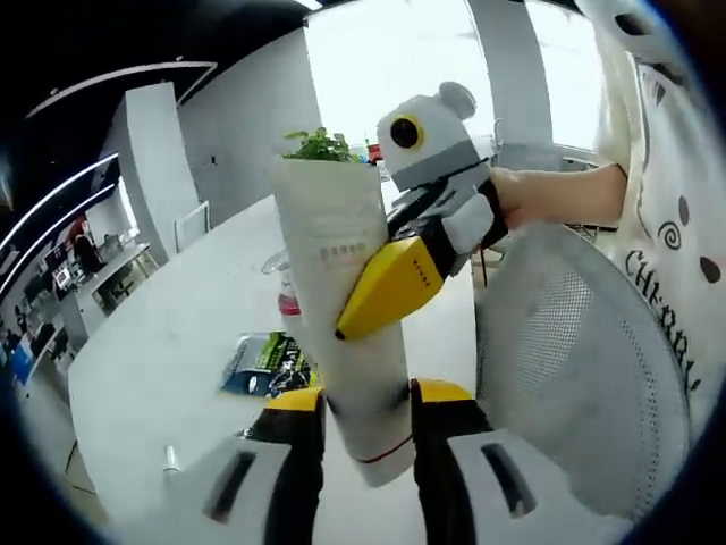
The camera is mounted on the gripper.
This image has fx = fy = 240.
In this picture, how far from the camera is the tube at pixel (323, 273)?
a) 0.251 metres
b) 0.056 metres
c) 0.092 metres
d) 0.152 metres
c)
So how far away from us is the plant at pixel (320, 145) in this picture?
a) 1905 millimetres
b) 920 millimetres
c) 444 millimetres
b)
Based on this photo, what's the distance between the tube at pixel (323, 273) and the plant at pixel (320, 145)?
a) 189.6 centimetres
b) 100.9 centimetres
b)
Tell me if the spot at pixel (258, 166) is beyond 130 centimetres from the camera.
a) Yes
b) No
a)
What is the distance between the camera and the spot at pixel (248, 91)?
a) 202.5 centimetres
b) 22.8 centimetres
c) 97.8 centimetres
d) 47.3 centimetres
a)
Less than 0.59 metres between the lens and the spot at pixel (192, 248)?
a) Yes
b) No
b)
